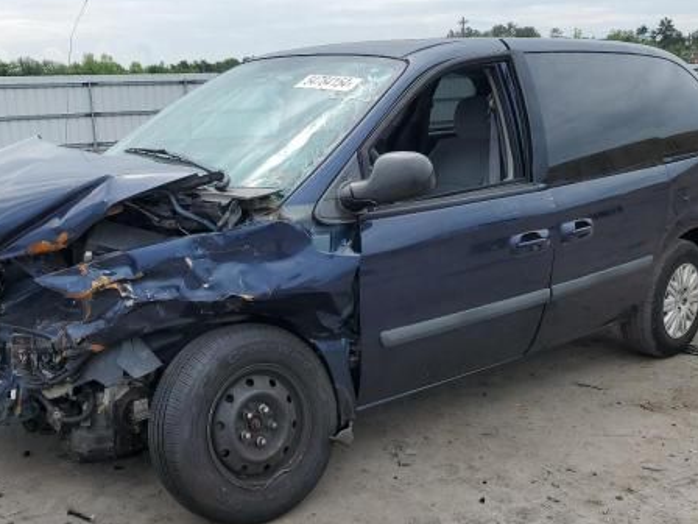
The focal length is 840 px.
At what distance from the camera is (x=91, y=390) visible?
308 cm

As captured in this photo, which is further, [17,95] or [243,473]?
[17,95]

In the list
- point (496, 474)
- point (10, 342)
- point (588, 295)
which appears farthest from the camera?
point (588, 295)

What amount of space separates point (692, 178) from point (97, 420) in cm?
366

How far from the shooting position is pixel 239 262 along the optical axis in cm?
309

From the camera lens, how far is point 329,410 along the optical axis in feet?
11.0

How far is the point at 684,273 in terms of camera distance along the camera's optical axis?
5.11 metres

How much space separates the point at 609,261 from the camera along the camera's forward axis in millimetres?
4486

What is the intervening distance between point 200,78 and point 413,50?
18.7m

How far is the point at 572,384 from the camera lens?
15.9ft

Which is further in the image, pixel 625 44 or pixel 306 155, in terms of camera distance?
pixel 625 44

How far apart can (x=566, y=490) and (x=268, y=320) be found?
57.7 inches

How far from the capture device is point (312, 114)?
373 cm

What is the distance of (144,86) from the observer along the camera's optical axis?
2081 cm

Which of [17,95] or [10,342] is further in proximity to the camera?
[17,95]

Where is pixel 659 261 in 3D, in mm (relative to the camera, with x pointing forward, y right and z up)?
(4877, 1778, 3)

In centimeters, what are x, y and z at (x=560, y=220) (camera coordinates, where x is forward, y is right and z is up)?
(412, 102, 20)

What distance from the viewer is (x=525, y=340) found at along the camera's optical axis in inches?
164

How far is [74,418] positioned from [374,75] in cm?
195

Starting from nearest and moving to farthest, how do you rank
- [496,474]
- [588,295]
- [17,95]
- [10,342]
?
[10,342] → [496,474] → [588,295] → [17,95]

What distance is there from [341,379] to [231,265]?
705 mm

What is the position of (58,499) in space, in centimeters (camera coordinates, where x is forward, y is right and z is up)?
(342, -121, -99)

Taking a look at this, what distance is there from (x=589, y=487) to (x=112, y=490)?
6.68 ft
